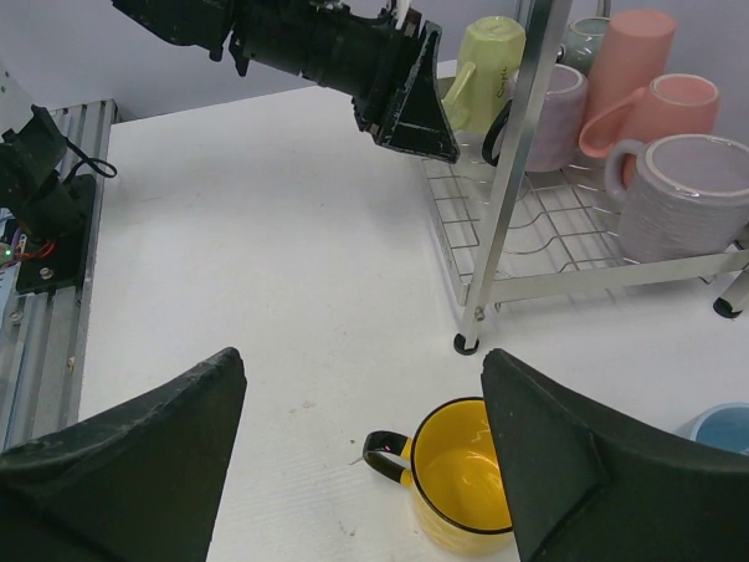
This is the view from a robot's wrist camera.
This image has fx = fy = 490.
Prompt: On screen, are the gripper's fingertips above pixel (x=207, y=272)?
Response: No.

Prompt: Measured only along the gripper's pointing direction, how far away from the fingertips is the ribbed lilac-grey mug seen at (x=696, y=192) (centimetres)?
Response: About 22 centimetres.

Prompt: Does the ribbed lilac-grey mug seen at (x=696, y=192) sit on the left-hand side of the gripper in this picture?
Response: No.

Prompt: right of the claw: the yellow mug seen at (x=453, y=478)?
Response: Yes.

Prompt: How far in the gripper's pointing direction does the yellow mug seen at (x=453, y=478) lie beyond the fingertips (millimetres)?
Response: 53 millimetres forward.

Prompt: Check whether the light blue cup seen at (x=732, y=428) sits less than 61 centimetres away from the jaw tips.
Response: Yes.

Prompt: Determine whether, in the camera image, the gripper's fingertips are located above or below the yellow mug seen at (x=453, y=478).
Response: Above.

